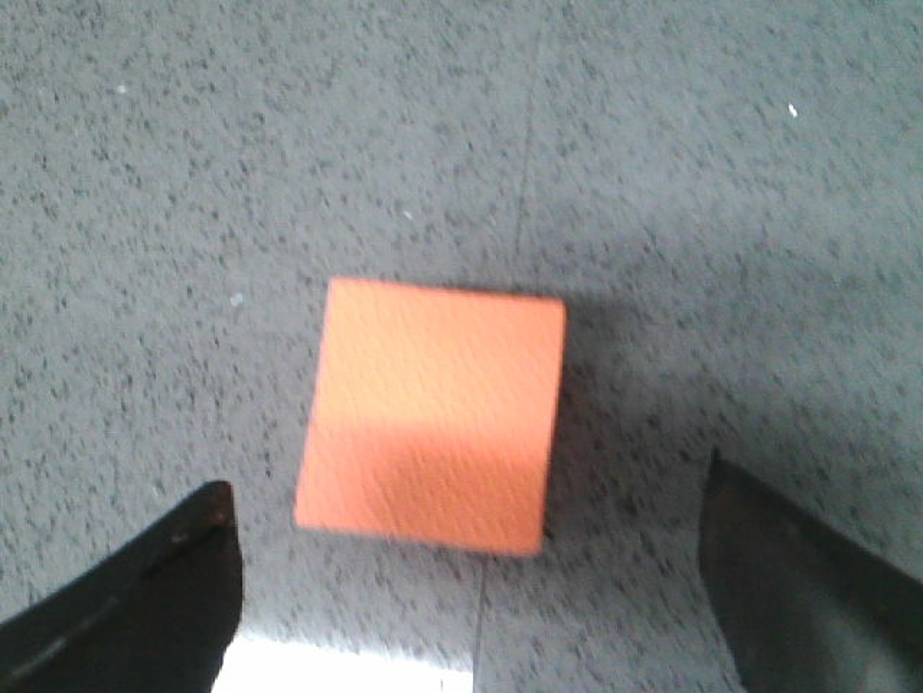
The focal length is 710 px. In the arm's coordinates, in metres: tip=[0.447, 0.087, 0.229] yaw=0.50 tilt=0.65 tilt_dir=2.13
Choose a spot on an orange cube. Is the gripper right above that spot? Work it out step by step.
Orange cube: pixel (427, 448)
Going straight down, the gripper lands at: (486, 529)
Gap right in the image ≈ -0.013 m
Gap up in the image ≈ 0.020 m
Image right, in the arm's axes = (cos(yaw), sin(yaw)) = (cos(0.50), sin(0.50)) = (0.878, 0.479)
Image up, in the arm's axes = (-sin(yaw), cos(yaw)) = (-0.479, 0.878)
Move = gap right * image right + gap up * image up = -0.013 * (0.878, 0.479) + 0.020 * (-0.479, 0.878) = (-0.021, 0.011) m
Goal = tip + move = (0.447, 0.087) + (-0.021, 0.011) = (0.426, 0.098) m
Length of the move = sqrt((-0.021)^2 + 0.011^2) = 0.024 m
Lined up (within 0.02 m)? 0.024 >= 0.02, so no
